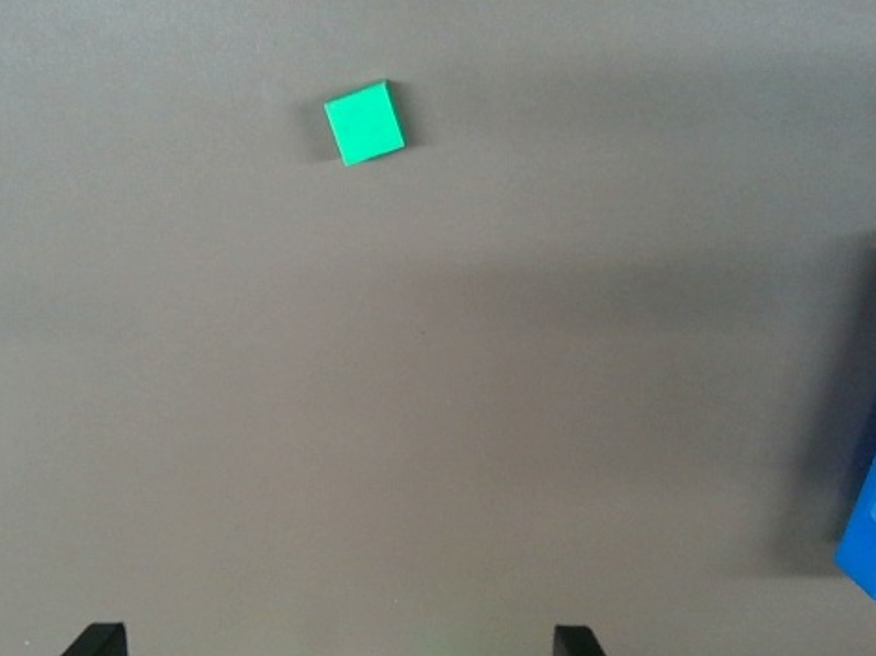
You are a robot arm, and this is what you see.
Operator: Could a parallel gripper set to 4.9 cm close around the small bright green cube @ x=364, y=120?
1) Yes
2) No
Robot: 1)
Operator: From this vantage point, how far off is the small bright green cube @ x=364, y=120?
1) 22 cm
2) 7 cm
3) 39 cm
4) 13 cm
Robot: 3)
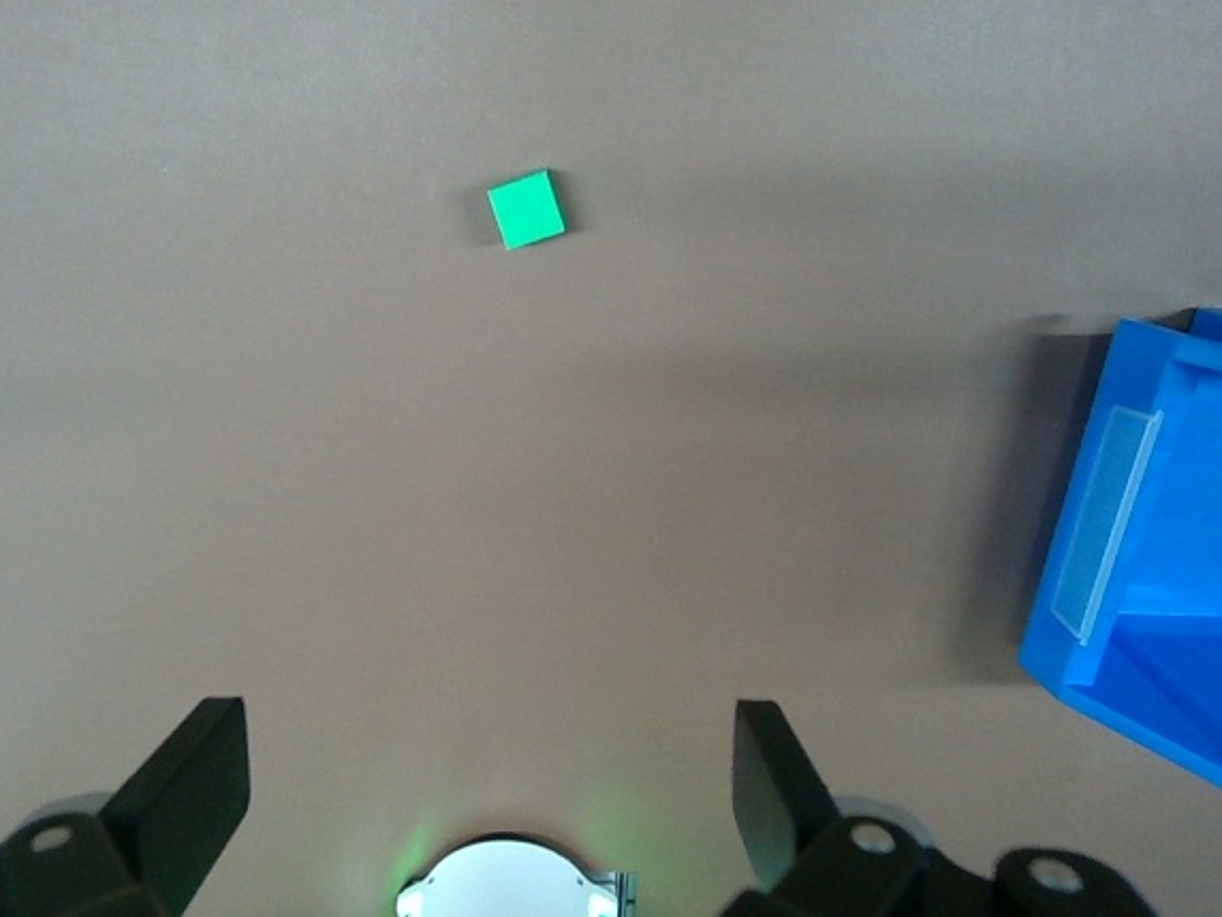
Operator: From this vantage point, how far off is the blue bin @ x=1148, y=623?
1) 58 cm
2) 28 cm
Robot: 1)
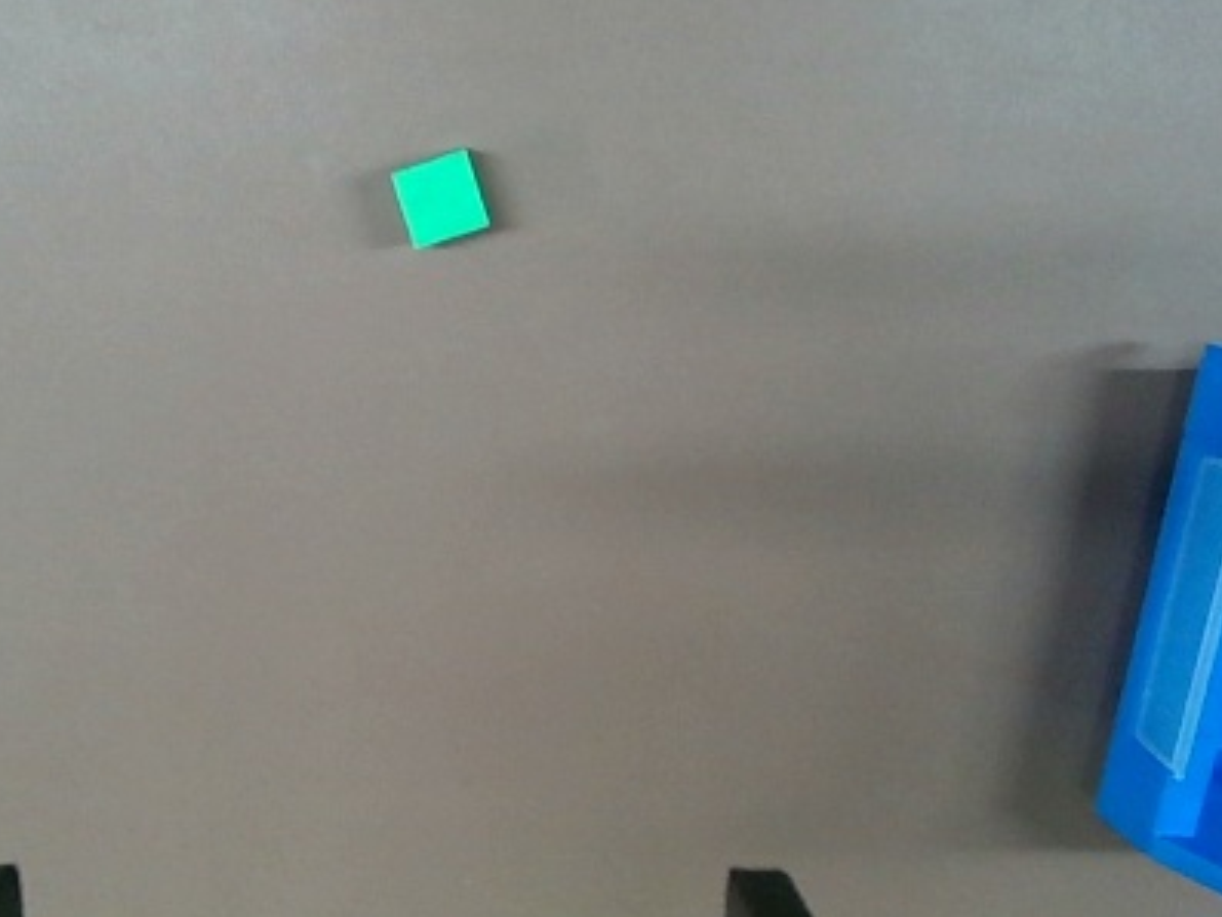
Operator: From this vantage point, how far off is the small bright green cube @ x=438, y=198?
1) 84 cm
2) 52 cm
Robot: 2)
